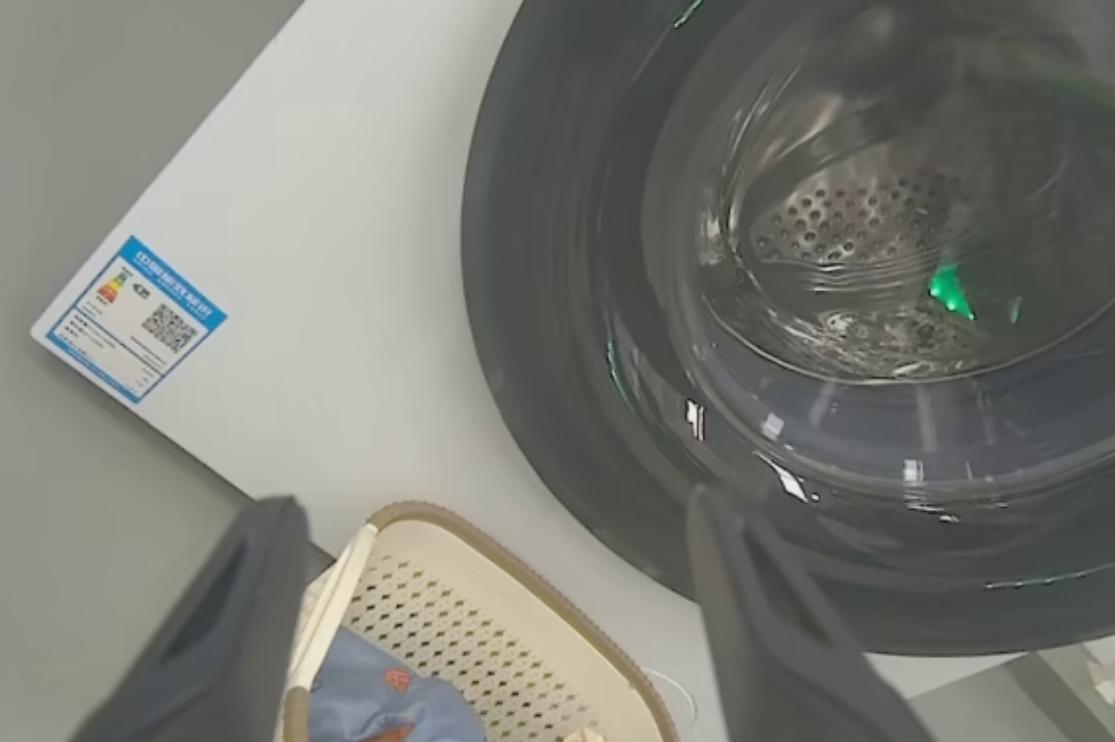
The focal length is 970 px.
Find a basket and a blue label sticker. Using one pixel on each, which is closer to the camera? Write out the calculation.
Basket: at (424, 585), depth: about 61.6 cm
Blue label sticker: at (138, 320), depth: about 54.4 cm
Compare the depths: 54.4 < 61.6
Closer: blue label sticker
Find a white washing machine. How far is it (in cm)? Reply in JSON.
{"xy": [346, 305], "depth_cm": 52.3}
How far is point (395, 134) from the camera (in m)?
0.459
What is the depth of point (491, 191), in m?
0.438
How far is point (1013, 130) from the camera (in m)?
0.465
